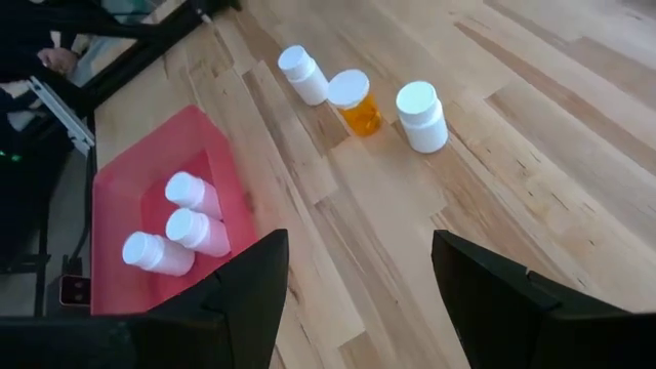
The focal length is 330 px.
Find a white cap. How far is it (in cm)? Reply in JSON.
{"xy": [350, 83], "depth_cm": 34.1}
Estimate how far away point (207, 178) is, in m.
0.465
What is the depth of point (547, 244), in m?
0.272
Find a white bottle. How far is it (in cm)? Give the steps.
Location: (299, 67)
Edge pixels: (287, 49), (322, 101)
Apparent size = √((322 − 287)² + (101 − 49)²) = 63 px
Actual size ≈ 7.5 cm
Distance from the camera = focal length × actual size / apparent size = 330 × 7.5 / 63 = 39.3 cm
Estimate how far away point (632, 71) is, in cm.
29.8
